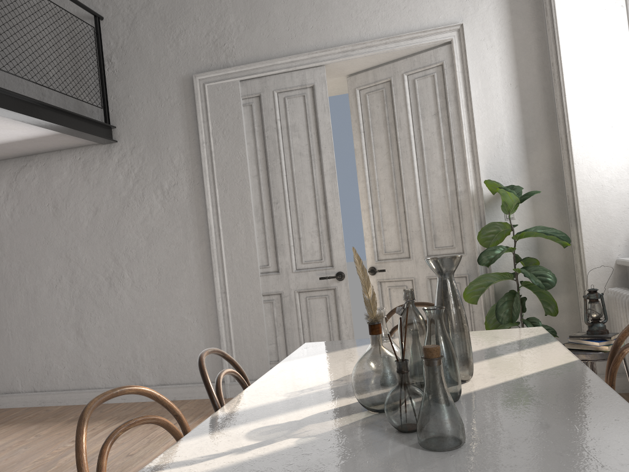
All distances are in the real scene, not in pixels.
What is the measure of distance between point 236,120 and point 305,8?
3.75 feet

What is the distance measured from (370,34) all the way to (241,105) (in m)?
1.27

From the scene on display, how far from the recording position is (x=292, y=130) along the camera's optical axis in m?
4.81

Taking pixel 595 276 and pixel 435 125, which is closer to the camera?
pixel 595 276

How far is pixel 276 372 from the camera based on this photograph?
207 centimetres

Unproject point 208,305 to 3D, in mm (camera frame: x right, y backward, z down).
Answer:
(-964, -4955, 591)

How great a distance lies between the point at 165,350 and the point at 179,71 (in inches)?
102

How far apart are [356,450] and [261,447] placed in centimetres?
23

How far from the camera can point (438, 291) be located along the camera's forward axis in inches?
66.1

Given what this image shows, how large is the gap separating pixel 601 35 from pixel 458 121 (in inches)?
45.2

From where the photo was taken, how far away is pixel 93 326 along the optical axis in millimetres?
5227

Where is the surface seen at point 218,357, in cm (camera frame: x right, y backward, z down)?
(-87, -493, 106)

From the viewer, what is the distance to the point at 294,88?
4791mm

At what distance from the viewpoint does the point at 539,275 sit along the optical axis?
380cm

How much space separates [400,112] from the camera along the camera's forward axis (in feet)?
15.7

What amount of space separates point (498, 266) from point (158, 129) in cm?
325

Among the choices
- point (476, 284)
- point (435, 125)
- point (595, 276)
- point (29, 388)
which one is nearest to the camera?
point (595, 276)

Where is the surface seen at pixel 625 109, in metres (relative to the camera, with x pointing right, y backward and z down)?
(2.19, -3.84, -0.93)

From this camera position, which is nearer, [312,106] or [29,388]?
[312,106]

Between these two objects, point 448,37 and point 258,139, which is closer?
point 448,37

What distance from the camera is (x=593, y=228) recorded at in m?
3.89

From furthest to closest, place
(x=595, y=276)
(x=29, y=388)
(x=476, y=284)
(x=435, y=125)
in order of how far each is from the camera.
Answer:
(x=29, y=388)
(x=435, y=125)
(x=476, y=284)
(x=595, y=276)

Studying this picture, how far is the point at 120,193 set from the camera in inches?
203
